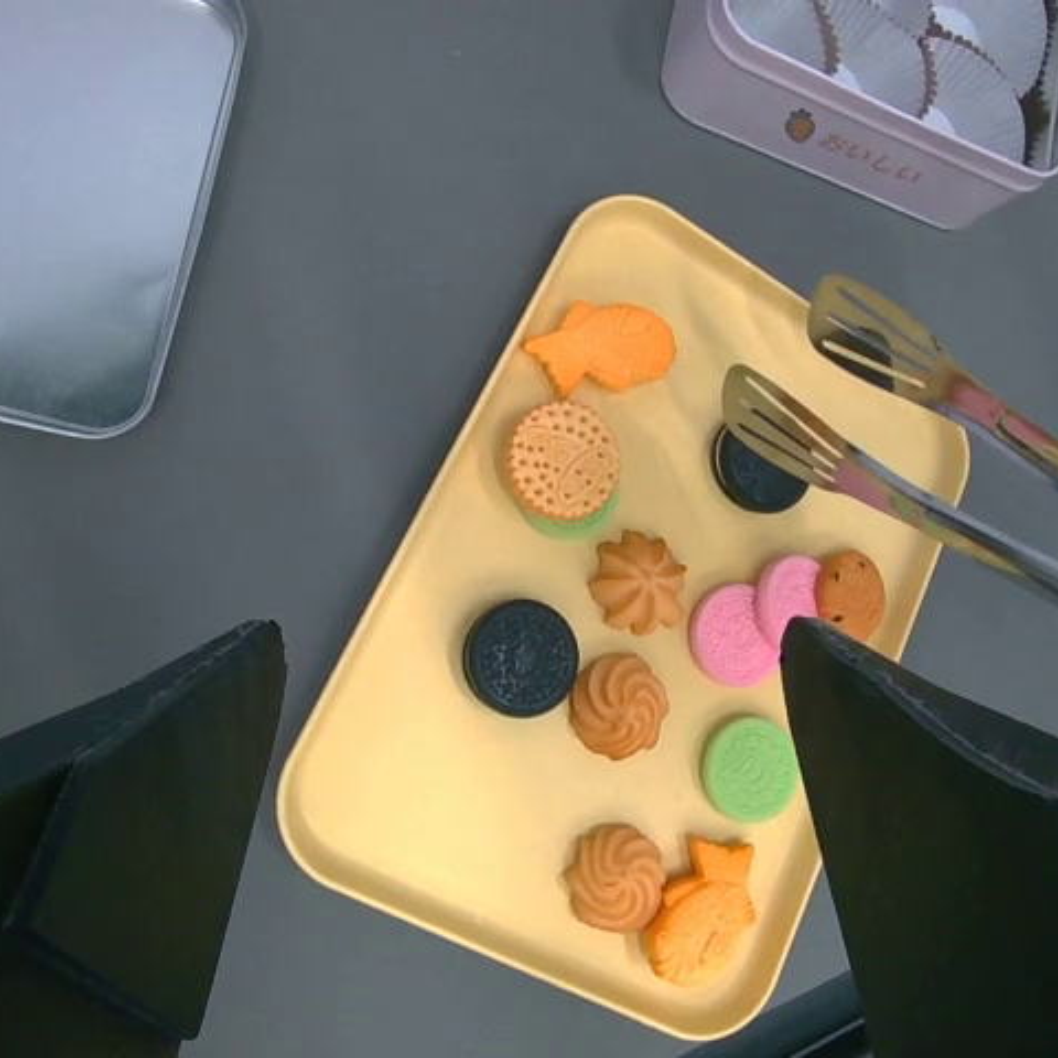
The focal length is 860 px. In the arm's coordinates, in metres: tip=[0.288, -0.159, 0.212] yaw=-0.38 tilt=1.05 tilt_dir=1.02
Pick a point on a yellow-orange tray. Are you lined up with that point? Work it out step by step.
Yellow-orange tray: at (386, 761)
Spot straight below the gripper: (392, 655)
Offset right in the picture ~ -0.002 m
Offset up in the picture ~ -0.039 m
Picture right, in the arm's axes = (cos(yaw), sin(yaw)) = (cos(-0.38), sin(-0.38)) = (0.929, -0.371)
Picture up, in the arm's axes = (-sin(yaw), cos(yaw)) = (0.371, 0.929)
Move = offset right * picture right + offset up * picture up = -0.002 * (0.929, -0.371) + (-0.039) * (0.371, 0.929) = (-0.016, -0.035) m
Goal = tip + move = (0.288, -0.159) + (-0.016, -0.035) = (0.272, -0.194) m
Distance to move = sqrt((-0.016)**2 + (-0.035)**2) = 0.038 m
Lined up (within 0.02 m)? 0.038 >= 0.02, so no
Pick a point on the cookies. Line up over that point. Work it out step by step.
Cookies: at (644, 583)
Spot straight below the gripper: (392, 655)
Offset right in the picture ~ 0.099 m
Offset up in the picture ~ 0.029 m
Picture right, in the arm's axes = (cos(yaw), sin(yaw)) = (cos(-0.38), sin(-0.38)) = (0.929, -0.371)
Picture up, in the arm's axes = (-sin(yaw), cos(yaw)) = (0.371, 0.929)
Move = offset right * picture right + offset up * picture up = 0.099 * (0.929, -0.371) + 0.029 * (0.371, 0.929) = (0.103, -0.010) m
Goal = tip + move = (0.288, -0.159) + (0.103, -0.010) = (0.391, -0.169) m
Distance to move = sqrt(0.103**2 + (-0.010)**2) = 0.103 m
Lined up already (within 0.02 m)? 0.103 >= 0.02, so no
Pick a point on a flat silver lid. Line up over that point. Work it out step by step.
Flat silver lid: at (9, 199)
Spot straight below the gripper: (392, 655)
Offset right in the picture ~ -0.142 m
Offset up in the picture ~ 0.160 m
Picture right, in the arm's axes = (cos(yaw), sin(yaw)) = (cos(-0.38), sin(-0.38)) = (0.929, -0.371)
Picture up, in the arm's axes = (-sin(yaw), cos(yaw)) = (0.371, 0.929)
Move = offset right * picture right + offset up * picture up = -0.142 * (0.929, -0.371) + 0.160 * (0.371, 0.929) = (-0.073, 0.201) m
Goal = tip + move = (0.288, -0.159) + (-0.073, 0.201) = (0.215, 0.042) m
Distance to move = sqrt((-0.073)**2 + 0.201**2) = 0.214 m
Lined up already (within 0.02 m)? 0.214 >= 0.02, so no
